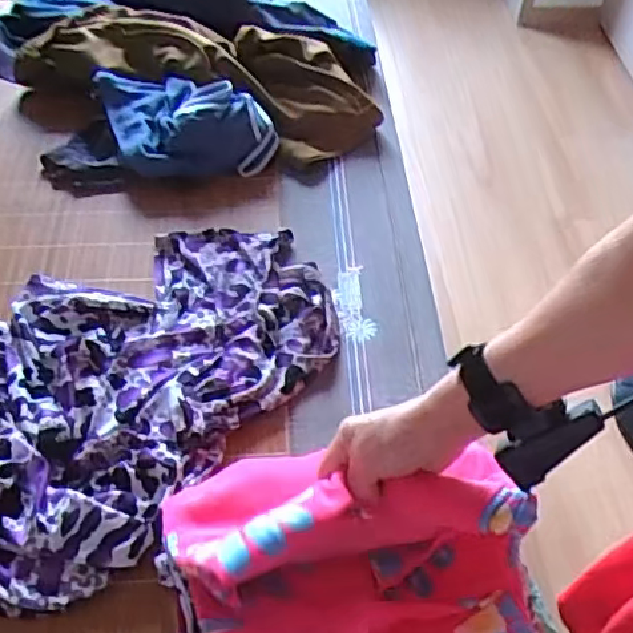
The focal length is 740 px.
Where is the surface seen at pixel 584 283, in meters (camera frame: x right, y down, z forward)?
(0.154, -0.019, 0.430)

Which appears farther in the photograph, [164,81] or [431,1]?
[431,1]

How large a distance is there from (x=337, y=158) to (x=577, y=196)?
1101 mm

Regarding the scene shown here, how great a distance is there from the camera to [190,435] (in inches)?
28.10

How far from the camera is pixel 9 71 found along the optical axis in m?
1.192

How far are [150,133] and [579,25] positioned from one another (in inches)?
78.73

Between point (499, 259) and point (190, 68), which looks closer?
point (190, 68)

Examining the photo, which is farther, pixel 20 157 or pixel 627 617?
pixel 20 157

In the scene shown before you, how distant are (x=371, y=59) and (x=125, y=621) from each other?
88.5 centimetres

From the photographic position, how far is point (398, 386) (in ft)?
2.595

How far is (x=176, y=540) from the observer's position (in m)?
0.556

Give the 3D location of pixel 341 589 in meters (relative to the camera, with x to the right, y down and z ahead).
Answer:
(0.018, 0.201, 0.540)

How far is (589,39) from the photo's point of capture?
2.521 metres

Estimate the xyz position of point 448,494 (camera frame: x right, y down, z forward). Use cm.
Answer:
(9.4, 12.6, 52.7)

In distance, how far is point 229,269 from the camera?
883mm

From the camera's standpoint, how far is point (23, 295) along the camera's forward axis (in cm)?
84.3

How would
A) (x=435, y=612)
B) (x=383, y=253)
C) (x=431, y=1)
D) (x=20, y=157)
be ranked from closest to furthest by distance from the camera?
(x=435, y=612)
(x=383, y=253)
(x=20, y=157)
(x=431, y=1)

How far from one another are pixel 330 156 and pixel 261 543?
65.7 cm

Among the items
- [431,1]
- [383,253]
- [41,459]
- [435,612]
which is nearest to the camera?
[435,612]

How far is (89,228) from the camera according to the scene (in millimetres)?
940

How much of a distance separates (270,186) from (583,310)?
0.628 metres

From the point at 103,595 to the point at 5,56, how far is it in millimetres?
924

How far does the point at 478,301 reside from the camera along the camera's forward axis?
6.208 feet
